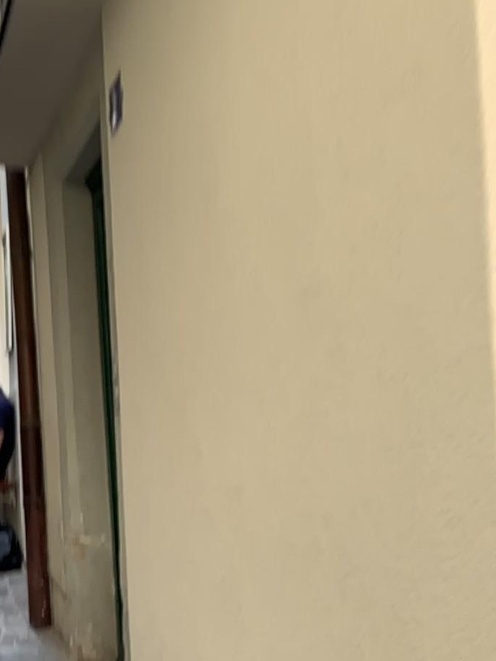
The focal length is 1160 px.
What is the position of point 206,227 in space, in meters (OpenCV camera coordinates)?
(-0.10, -0.23, 2.66)

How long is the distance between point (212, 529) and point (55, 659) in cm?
243

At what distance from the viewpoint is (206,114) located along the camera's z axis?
265 cm

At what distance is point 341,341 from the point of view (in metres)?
1.89

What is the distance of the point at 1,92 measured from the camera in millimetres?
4628

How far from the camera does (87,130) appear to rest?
14.6 feet

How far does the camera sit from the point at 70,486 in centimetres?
487

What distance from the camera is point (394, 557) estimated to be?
169 centimetres

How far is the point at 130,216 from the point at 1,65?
4.17ft

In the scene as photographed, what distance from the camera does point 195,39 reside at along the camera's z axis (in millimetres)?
2731

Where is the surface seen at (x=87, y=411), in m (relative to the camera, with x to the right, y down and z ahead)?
(-0.66, 0.33, 4.74)

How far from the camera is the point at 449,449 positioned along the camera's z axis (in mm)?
1517

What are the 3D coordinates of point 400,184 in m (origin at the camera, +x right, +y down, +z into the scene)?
(0.21, -0.20, 1.66)

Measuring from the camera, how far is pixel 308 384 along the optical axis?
2.03 meters
